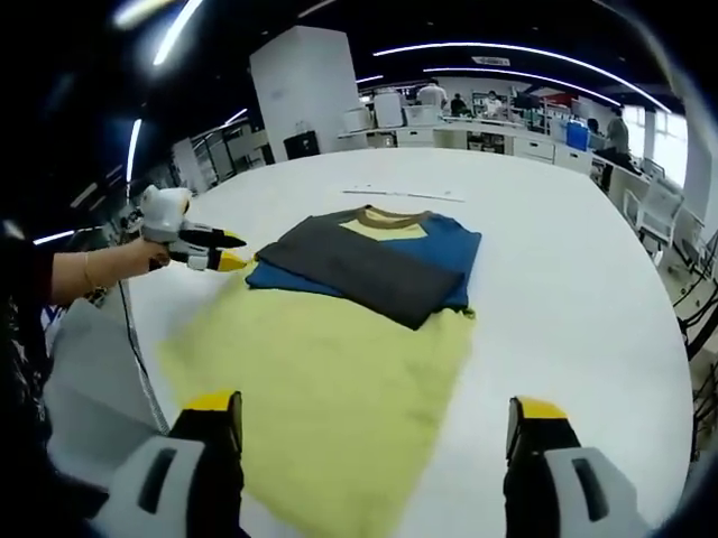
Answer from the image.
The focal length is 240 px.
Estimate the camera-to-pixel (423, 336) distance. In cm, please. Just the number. 21.0
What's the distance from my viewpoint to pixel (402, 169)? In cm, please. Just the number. 65.6
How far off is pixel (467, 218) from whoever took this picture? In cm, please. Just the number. 36.9
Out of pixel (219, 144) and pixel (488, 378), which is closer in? pixel (488, 378)
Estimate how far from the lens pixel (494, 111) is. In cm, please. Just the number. 379.2
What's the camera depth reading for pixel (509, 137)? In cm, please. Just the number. 153.5
